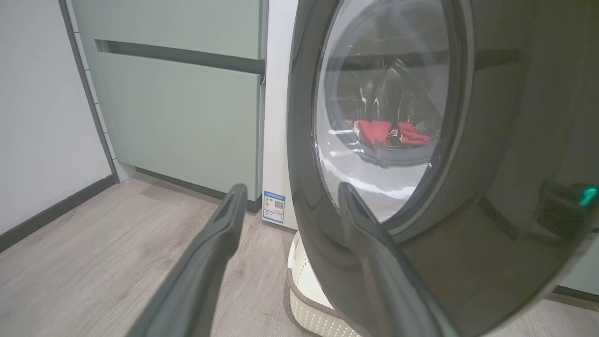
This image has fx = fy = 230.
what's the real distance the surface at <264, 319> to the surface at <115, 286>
38.9cm.
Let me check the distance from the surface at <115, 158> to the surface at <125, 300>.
57.5cm.
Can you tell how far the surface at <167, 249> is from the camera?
67.6cm.
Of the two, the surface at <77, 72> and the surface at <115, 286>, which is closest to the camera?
The surface at <115, 286>.
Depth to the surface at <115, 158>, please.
86.5cm.
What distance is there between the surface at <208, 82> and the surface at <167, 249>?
49.7cm.
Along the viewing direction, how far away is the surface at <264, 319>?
53.6cm.
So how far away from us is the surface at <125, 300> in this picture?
53.8cm.
